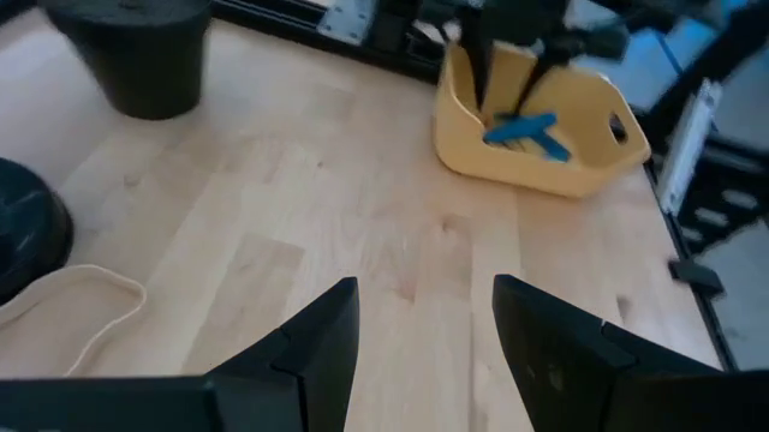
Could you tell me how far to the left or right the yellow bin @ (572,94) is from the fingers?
Right by 20.4 cm
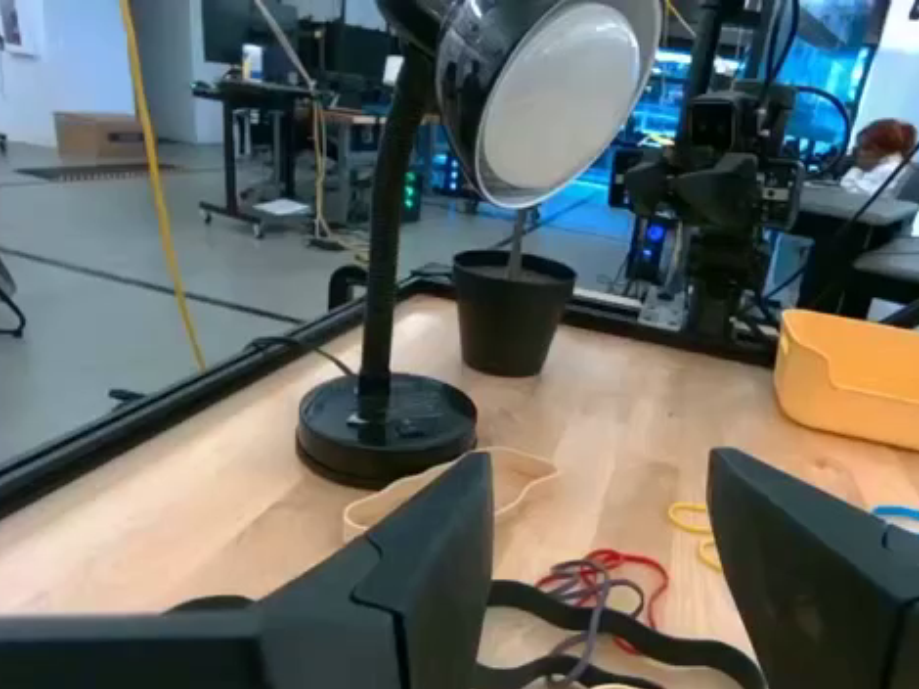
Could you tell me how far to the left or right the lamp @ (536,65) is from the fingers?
Left by 1.2 cm
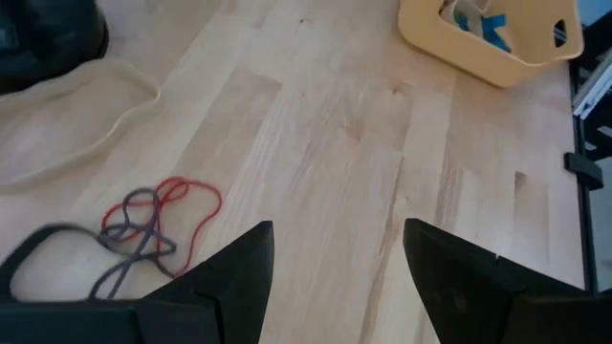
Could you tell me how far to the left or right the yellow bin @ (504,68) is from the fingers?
Right by 22.2 cm
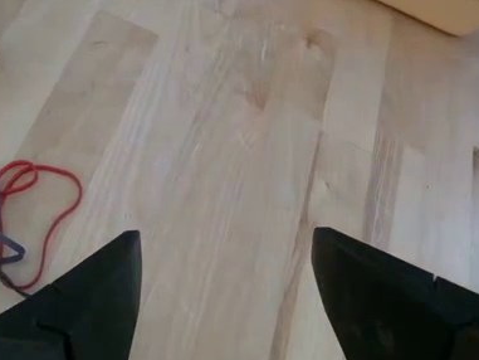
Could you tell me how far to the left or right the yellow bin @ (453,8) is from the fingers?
Right by 22.3 cm
